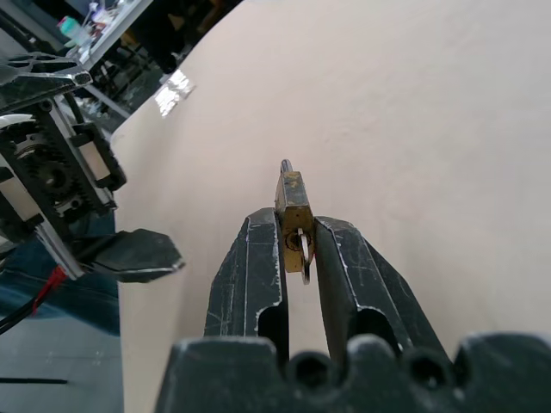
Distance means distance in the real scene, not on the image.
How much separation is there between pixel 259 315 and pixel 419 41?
0.802ft

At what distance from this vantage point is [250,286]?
0.065 m

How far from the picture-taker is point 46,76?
0.474 feet

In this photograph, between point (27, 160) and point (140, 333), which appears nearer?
point (27, 160)

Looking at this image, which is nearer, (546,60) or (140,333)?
(546,60)

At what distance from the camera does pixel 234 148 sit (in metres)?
0.308

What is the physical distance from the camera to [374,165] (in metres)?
0.203

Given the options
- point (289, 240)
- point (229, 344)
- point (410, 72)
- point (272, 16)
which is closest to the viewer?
point (229, 344)

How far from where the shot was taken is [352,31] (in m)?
0.294

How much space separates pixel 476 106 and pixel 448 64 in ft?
0.145

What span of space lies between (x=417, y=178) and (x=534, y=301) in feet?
0.256

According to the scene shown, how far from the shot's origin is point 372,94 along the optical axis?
9.29 inches

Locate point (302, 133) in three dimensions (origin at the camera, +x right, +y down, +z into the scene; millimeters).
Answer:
(25, -56, 262)

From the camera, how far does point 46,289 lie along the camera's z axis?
0.313m

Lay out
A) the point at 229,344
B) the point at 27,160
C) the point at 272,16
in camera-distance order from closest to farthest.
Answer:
the point at 229,344
the point at 27,160
the point at 272,16

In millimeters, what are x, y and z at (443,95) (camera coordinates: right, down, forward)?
(102, -65, 198)

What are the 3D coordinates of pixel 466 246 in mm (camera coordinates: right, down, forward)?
(86, 18, 149)

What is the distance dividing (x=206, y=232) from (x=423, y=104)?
17.6 cm

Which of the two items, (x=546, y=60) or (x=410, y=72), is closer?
(x=546, y=60)

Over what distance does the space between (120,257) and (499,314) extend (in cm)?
16.8

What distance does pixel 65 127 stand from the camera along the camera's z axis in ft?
0.530

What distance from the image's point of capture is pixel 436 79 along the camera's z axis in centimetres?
20.9

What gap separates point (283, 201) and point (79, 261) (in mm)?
123
